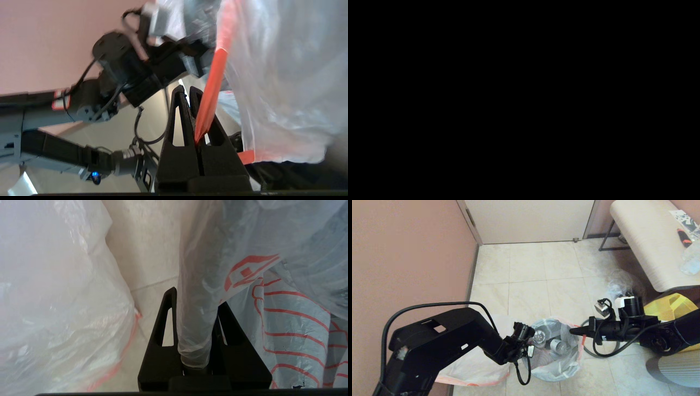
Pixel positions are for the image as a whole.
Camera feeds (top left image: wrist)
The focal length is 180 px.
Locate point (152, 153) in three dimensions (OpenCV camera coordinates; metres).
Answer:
(-0.074, 0.184, 0.596)

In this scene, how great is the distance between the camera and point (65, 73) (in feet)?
1.967

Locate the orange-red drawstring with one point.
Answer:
(214, 78)

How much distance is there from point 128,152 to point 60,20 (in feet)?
1.597

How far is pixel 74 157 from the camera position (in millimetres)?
477

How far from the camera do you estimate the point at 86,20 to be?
59.5 centimetres

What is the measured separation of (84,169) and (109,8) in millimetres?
538

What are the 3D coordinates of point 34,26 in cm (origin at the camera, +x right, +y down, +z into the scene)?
(-43.0, -22.1, 53.5)

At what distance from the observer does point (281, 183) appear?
0.398 metres

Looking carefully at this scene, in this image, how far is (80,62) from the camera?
0.614 meters

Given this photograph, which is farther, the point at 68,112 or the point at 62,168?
the point at 62,168

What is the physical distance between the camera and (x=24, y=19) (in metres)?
0.521

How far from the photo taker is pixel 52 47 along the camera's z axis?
0.566 metres

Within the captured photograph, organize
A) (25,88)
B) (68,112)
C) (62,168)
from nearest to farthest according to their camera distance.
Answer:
1. (68,112)
2. (62,168)
3. (25,88)

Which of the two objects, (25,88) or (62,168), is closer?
(62,168)

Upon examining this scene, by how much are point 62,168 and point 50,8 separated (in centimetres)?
48.0

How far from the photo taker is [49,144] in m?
0.425

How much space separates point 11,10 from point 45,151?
42.5 cm
